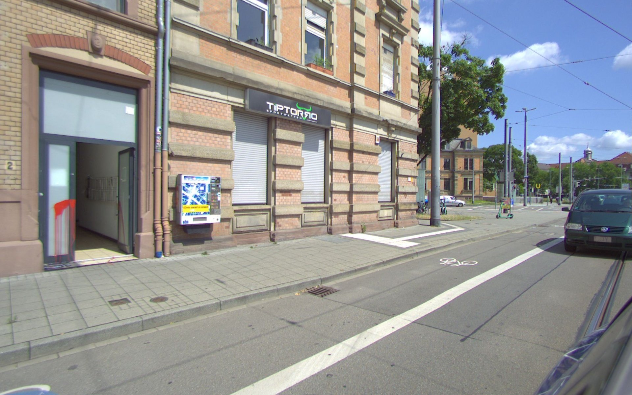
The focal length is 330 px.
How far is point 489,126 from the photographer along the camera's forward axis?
20.2m

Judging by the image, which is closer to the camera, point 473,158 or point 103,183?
point 103,183

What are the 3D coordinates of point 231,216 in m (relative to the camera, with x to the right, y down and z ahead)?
(-1.95, 0.53, 7.94)

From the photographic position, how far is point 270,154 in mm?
8977

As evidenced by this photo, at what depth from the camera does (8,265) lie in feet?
16.9

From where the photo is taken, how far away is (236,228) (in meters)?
8.24

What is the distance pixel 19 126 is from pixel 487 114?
2111cm

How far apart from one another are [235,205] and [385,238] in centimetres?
457

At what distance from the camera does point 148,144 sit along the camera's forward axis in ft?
22.0

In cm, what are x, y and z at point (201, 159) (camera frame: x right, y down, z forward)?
(-252, -75, 749)

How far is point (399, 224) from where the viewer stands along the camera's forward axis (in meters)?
13.0

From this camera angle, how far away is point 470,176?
70405 millimetres

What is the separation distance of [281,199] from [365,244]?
8.49 ft

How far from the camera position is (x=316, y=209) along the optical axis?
10.2m

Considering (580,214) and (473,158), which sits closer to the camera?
(580,214)

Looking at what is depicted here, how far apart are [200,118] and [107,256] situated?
334cm

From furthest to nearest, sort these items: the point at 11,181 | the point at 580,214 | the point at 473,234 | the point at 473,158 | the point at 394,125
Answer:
the point at 473,158, the point at 394,125, the point at 473,234, the point at 580,214, the point at 11,181

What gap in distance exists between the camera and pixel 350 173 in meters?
11.1

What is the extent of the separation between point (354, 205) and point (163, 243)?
6217 millimetres

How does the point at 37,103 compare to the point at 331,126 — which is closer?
the point at 37,103

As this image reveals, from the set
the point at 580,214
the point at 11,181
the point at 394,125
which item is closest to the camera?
the point at 11,181

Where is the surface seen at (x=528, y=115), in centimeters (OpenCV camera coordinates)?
(3220, -1126, 4851)

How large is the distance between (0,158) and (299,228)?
6481 mm
